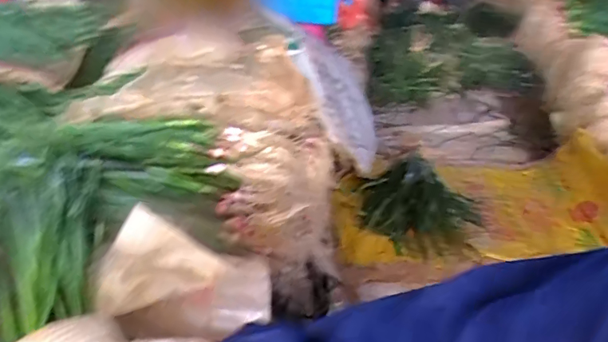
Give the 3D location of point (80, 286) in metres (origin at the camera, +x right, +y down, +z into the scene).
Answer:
(-0.245, 0.127, 0.519)

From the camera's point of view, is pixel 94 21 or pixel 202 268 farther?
pixel 94 21

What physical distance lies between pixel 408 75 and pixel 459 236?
1.249 meters

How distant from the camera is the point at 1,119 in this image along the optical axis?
1.140m

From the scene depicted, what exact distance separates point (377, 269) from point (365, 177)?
0.367 m

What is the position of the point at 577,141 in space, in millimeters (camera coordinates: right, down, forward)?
(921, -101, 1590)

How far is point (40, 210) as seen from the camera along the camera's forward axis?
2.052ft

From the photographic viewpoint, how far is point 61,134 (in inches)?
36.83

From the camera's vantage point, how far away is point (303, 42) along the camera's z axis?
101.7cm

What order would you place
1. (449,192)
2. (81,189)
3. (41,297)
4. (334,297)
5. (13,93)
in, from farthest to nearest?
(449,192) > (13,93) > (334,297) > (81,189) > (41,297)

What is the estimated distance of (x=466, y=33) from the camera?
273.0 cm

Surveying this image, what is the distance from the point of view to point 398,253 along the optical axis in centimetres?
114.8

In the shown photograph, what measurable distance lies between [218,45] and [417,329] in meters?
0.920

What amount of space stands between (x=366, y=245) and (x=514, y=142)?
1093 millimetres

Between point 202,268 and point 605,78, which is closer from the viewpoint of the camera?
point 202,268

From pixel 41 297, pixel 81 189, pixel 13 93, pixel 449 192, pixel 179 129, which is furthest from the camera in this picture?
pixel 449 192

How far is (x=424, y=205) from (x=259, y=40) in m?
0.603

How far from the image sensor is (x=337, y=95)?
1.167 metres

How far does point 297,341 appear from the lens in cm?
32.7

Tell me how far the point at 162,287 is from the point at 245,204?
257mm

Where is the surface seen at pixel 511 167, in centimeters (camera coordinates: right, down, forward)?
(73.7, -1.3, 167.2)

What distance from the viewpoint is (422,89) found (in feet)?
7.503

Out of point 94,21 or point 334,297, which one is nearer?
point 334,297
